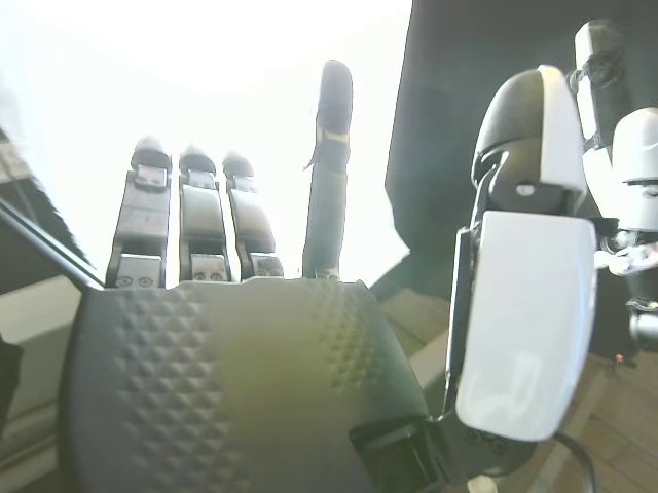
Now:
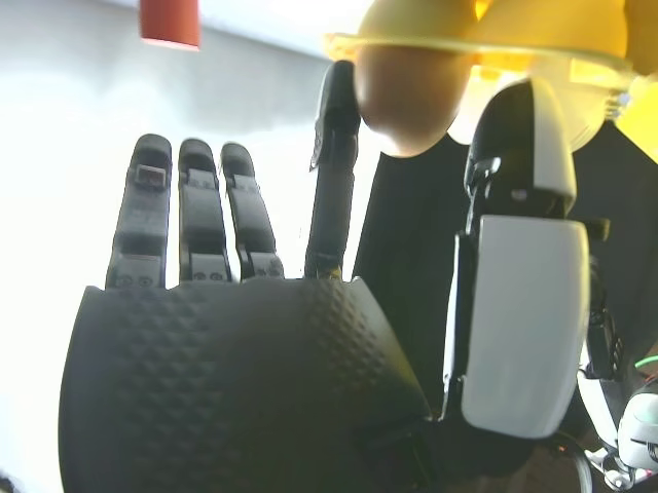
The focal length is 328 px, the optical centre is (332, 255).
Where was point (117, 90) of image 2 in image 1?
out of view
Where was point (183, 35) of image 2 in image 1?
out of view
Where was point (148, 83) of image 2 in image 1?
out of view
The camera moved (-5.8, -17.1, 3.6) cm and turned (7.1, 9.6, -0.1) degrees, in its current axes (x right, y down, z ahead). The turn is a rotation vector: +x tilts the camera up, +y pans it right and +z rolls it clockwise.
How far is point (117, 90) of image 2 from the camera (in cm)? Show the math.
Match in image 1: out of view, so can't triangulate
Depth: about 26.8 cm
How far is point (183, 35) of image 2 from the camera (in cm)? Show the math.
Match in image 1: out of view, so can't triangulate
Depth: about 16.8 cm
